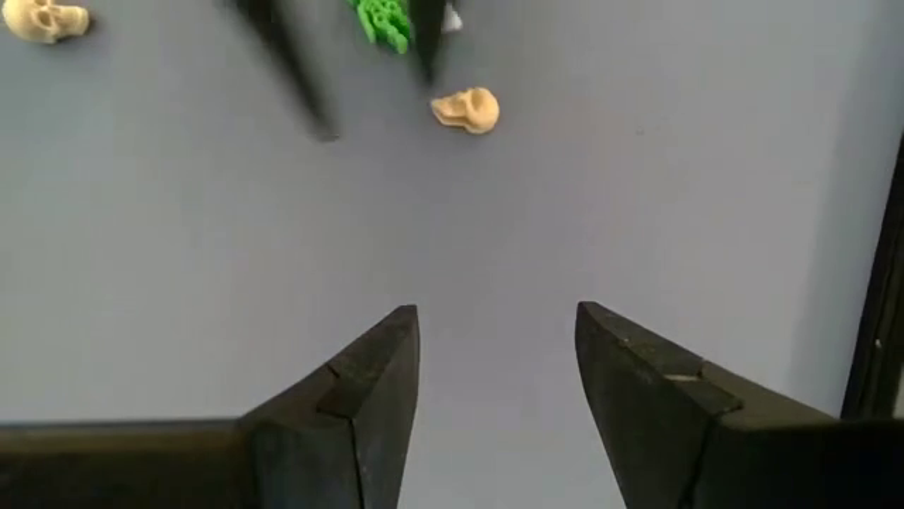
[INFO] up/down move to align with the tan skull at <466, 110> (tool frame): up: 5 cm
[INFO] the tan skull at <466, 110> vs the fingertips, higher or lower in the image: higher
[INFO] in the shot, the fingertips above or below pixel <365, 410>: above
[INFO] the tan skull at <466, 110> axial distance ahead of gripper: 8 cm
